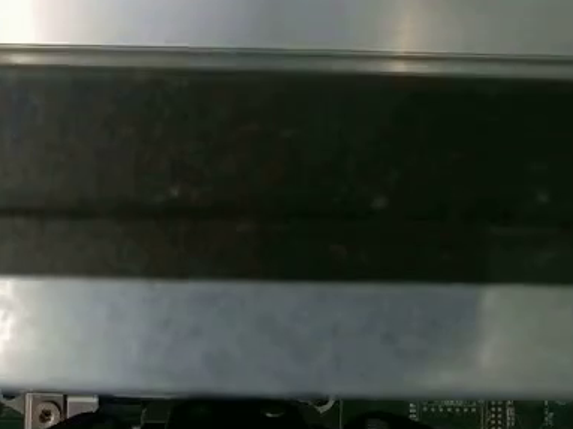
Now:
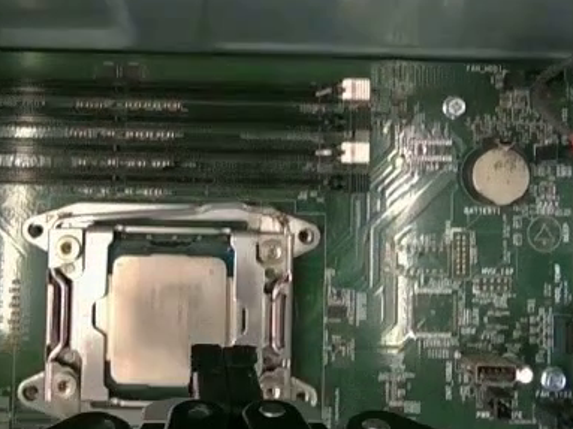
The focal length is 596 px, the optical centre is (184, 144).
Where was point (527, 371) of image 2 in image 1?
out of view
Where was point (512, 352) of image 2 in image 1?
out of view
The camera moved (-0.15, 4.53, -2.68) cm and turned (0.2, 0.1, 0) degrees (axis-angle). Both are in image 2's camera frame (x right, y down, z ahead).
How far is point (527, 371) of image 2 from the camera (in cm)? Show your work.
Match in image 1: out of view, so can't triangulate
Depth ≈ 19.3 cm
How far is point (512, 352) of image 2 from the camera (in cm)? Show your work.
Match in image 1: out of view, so can't triangulate
Depth ≈ 20.6 cm
